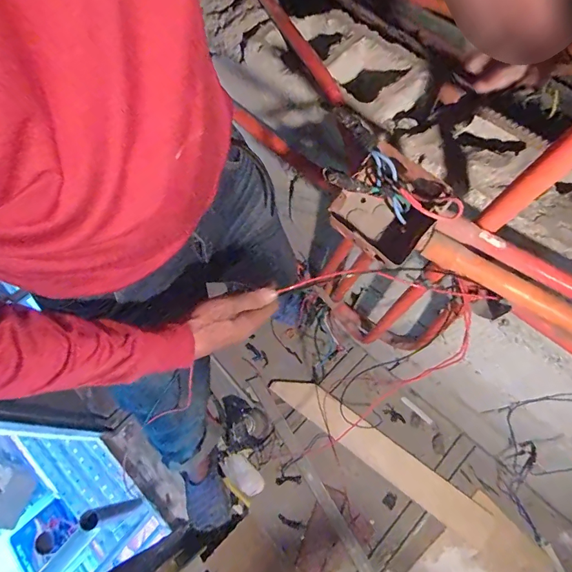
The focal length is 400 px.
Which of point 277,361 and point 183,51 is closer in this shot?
point 183,51

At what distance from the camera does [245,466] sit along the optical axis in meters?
1.162

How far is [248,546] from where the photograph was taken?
109.1cm

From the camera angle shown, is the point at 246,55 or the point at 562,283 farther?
the point at 246,55

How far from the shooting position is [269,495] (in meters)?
1.183

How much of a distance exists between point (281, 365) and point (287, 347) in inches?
2.40

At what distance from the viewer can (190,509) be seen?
1148mm

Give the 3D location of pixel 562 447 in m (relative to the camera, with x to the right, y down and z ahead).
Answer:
(0.587, 0.342, 0.839)

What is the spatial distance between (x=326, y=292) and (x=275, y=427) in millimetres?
484

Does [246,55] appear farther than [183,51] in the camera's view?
Yes

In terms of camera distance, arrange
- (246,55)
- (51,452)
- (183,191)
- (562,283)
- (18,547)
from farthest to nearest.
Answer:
(18,547)
(51,452)
(246,55)
(562,283)
(183,191)

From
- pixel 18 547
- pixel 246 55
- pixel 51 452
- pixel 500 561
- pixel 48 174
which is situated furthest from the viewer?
pixel 18 547

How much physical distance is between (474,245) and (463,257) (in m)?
0.016

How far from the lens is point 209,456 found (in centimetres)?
119.8

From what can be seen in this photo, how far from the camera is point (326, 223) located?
0.818 meters

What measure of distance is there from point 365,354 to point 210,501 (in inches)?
25.23

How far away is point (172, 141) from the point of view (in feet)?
1.025

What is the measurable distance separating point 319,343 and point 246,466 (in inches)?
17.27

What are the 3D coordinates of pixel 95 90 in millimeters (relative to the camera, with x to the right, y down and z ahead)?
(-116, -120, 242)

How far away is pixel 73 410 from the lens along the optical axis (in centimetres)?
119.1

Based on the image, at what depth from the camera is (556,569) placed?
3.646 feet

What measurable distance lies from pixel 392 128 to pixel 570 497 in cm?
106.4

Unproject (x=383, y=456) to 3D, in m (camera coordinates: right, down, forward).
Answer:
(0.298, 0.524, 1.213)
